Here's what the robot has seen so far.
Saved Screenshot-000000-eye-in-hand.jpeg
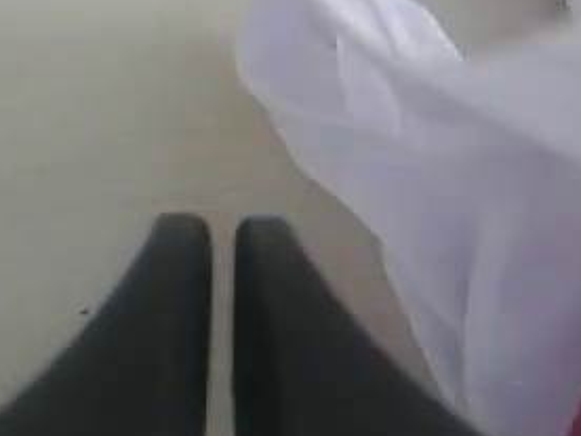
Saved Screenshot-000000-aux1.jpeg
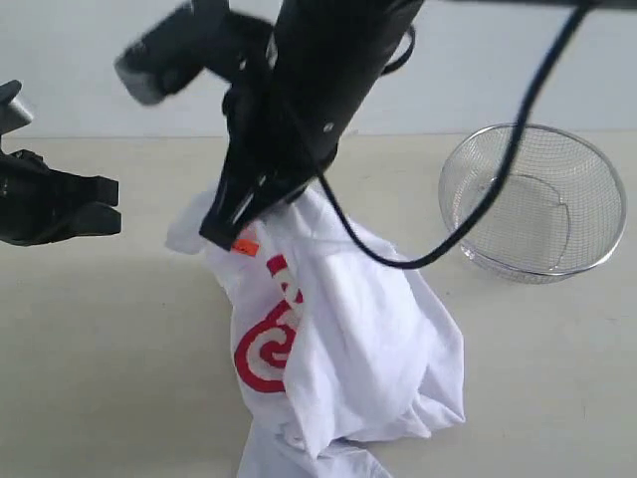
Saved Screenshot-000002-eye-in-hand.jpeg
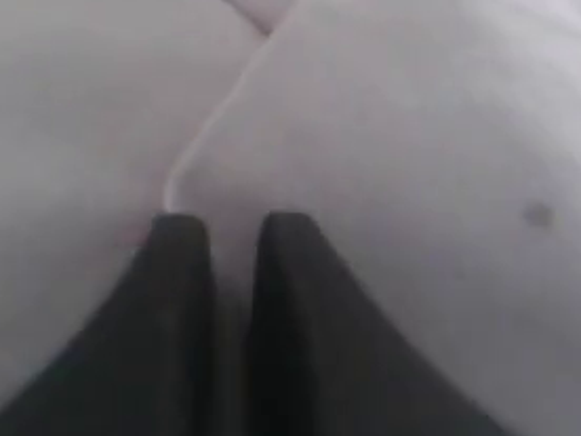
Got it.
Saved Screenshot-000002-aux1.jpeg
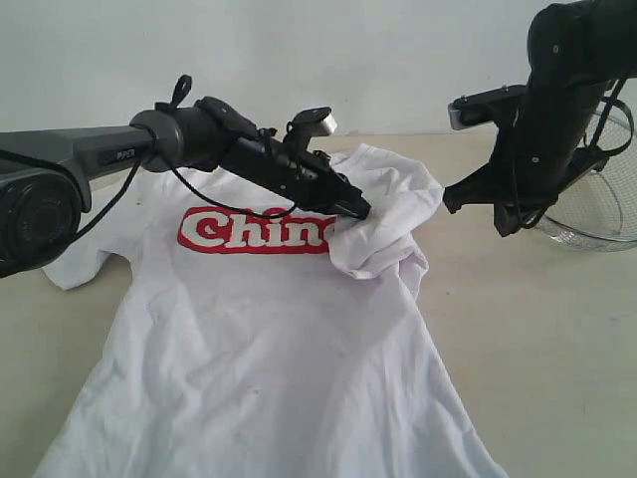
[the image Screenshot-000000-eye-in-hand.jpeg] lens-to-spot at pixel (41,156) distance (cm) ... 25.5
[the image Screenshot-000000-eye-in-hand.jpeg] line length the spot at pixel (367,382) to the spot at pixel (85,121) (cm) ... 19.3
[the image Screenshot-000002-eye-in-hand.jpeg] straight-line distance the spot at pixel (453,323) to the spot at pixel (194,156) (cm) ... 4.4
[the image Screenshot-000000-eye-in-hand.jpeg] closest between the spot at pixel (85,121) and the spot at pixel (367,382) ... spot at pixel (367,382)
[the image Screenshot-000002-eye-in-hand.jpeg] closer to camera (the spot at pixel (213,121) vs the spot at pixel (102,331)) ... spot at pixel (102,331)
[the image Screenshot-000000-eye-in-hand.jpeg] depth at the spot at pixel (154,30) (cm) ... 27.4
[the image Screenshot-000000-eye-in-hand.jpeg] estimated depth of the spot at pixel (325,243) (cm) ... 28.3
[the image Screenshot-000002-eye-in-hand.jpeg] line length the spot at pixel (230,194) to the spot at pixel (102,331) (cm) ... 5.6
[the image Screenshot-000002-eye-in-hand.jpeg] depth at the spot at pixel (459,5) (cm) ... 15.9
